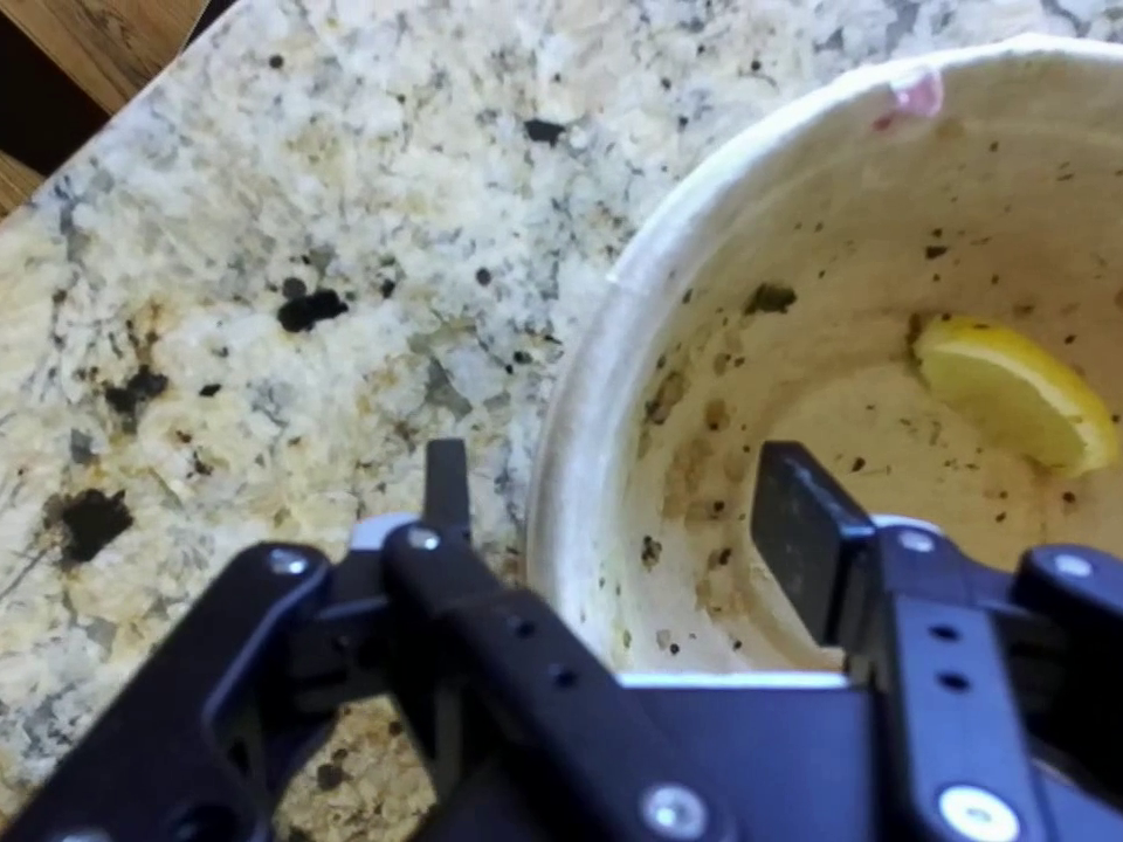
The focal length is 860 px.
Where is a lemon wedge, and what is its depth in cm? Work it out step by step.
Position in the image: (1018, 392)
Endpoints: (921, 327), (1111, 462)
Size in the image = √((1111 − 921)² + (462 − 327)²) = 233 px
True size ≈ 5.6 cm
Distance = focal length × true size ÷ size in the image = 860 × 5.6 ÷ 233 = 20.7 cm
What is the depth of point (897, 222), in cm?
20.6
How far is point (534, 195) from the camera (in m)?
0.23
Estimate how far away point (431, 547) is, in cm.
12.2
